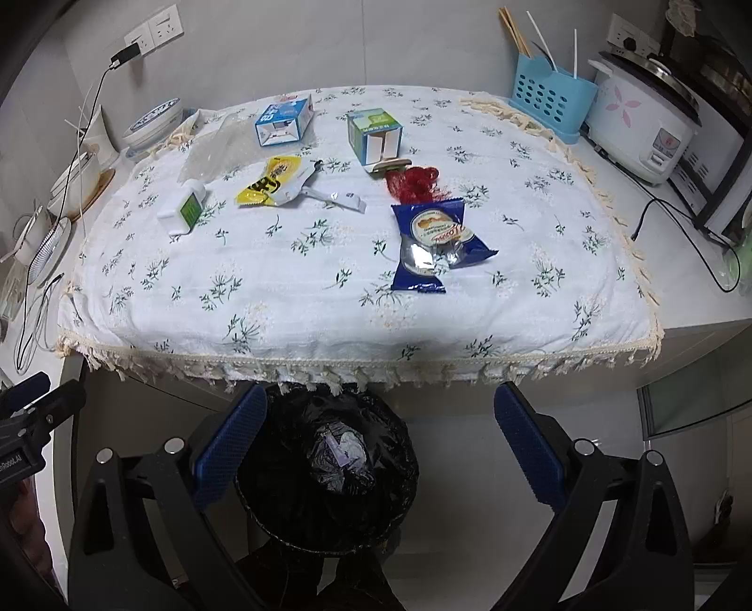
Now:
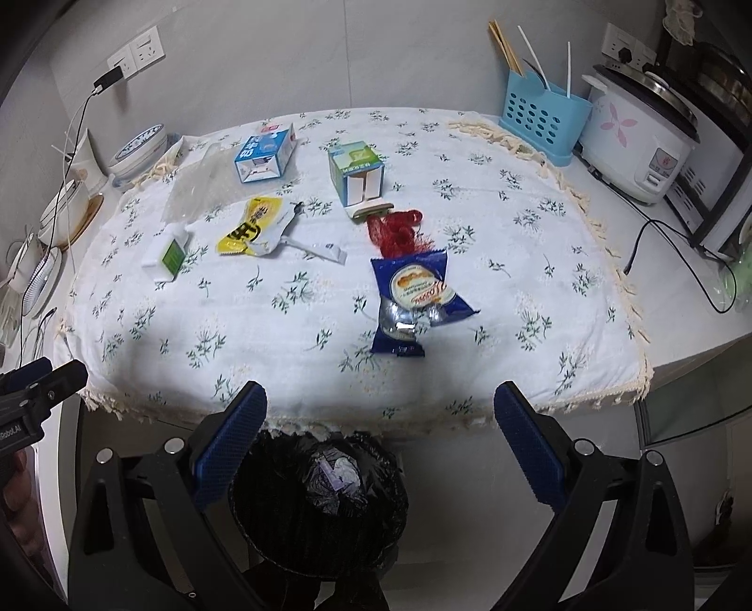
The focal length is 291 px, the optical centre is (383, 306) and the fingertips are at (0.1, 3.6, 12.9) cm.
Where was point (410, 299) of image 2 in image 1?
[431, 238]
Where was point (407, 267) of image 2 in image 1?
[426, 212]
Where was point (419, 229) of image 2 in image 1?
[435, 185]
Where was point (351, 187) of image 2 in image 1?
[370, 146]
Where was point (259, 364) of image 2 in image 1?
[276, 302]
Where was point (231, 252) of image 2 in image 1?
[251, 203]
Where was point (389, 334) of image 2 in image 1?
[411, 269]
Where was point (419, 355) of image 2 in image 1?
[439, 292]
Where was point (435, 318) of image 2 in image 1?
[453, 261]
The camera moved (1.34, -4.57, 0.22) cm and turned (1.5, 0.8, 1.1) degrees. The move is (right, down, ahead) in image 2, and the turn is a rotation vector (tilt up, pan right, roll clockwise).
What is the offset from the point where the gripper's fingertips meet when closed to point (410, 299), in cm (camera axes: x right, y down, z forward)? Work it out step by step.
Same point in image 1: (431, 238)
Lens distortion: small
Without the rotation = (431, 238) rotated by (-1.5, -0.8, -1.1) degrees = (425, 245)
Shift in y = 245 - 299 = -54 px
Pixels from centre = 245 - 306 = -61 px
Depth = (focal length × move down - pixels from centre × move ahead) / shift = (291 × (-4.57) - (-61) × 0.22) / (-54) = (-1329.87 - (-13.42)) / (-54) = -1316.45 / (-54) = 24.4 cm
Right of the camera = (x - centre x) × depth / focal length = (410 - 383) × 24.4 / 291 = 2.3 cm
Down from the camera = (y - centre y) × depth / focal length = (299 - 306) × 24.4 / 291 = -0.6 cm
From the fingertips = (right, down, depth) - fingertips = (2.3, -0.6, 24.4) - (0.1, 3.6, 12.9) = (2.2, -4.2, 11.5) cm
Is that point where the fingertips would close? no
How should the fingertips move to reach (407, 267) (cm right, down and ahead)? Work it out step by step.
Same point in image 1: (426, 212)
Lens distortion: too large to triangulate
Depth by eye ≈ 25.2 cm
Right of the camera = (x - centre x) × depth / focal length = (407 - 383) × 25.2 / 291 = 2.1 cm
Down from the camera = (y - centre y) × depth / focal length = (267 - 306) × 25.2 / 291 = -3.4 cm
From the fingertips = (right, down, depth) - fingertips = (2.1, -3.4, 25.2) - (0.1, 3.6, 12.9) = (2.0, -7.0, 12.3) cm
Is that point where the fingertips would close? no
